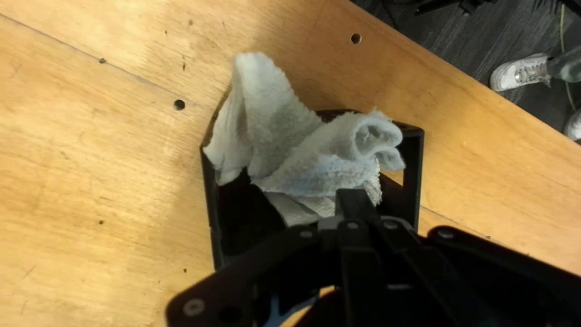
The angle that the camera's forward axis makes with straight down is 18°.
